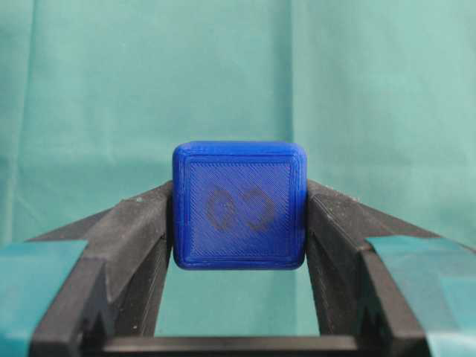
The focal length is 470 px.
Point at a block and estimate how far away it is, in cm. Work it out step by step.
Position in the image: (239, 204)
Edges: (173, 205), (305, 205)
Size in pixels = 305 - 173 = 132 px
True size ≈ 4.1 cm
Depth = focal length · true size / size in pixels = 470 · 4.1 / 132 = 14.6 cm
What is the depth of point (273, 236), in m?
0.146
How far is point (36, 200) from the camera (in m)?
0.418
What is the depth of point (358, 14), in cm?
46.0
